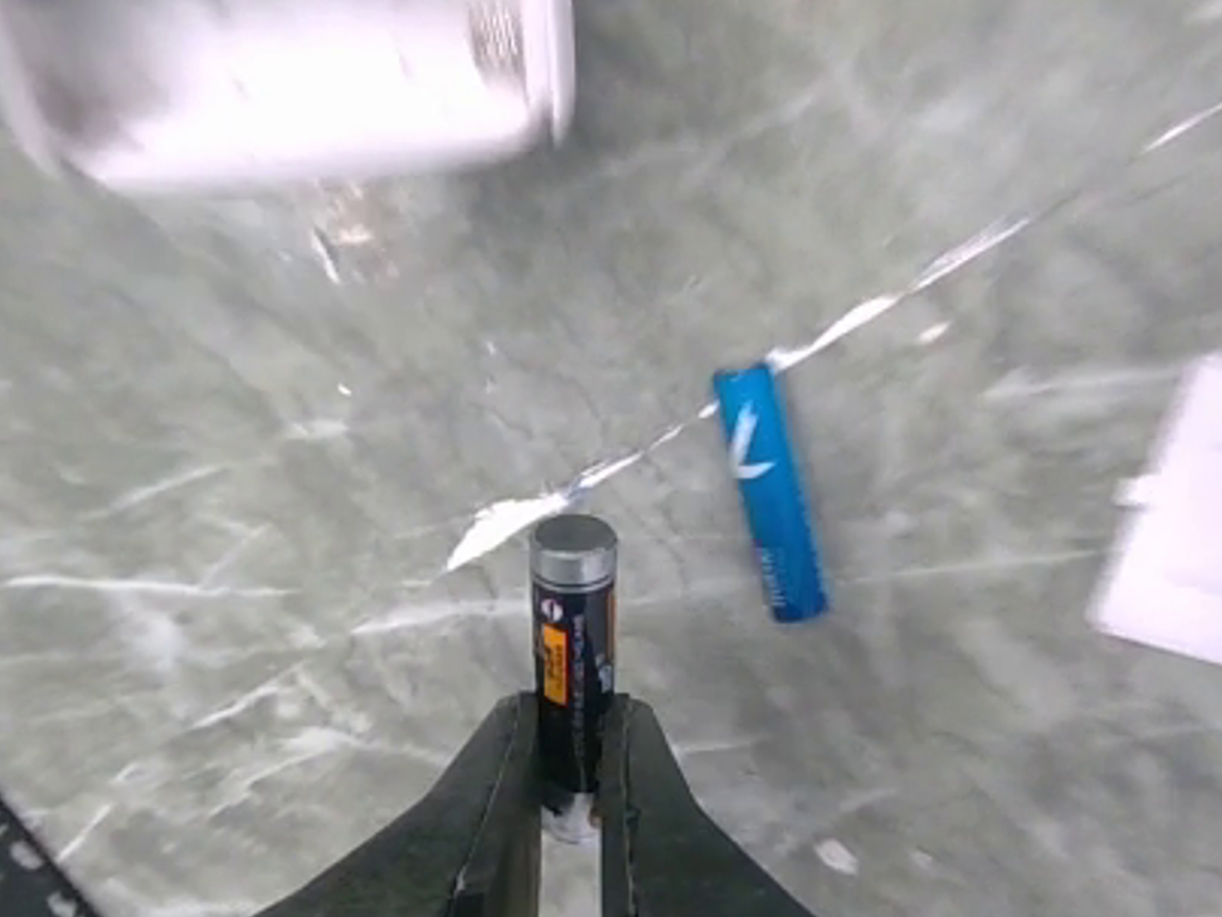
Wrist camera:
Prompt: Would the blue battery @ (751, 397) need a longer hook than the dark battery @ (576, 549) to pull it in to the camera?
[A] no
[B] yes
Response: B

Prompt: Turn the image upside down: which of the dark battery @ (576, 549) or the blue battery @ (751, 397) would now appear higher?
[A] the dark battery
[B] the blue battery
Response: A

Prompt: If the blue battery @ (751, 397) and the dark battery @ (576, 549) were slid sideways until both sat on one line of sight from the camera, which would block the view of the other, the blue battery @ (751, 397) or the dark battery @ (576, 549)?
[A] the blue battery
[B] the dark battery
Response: B

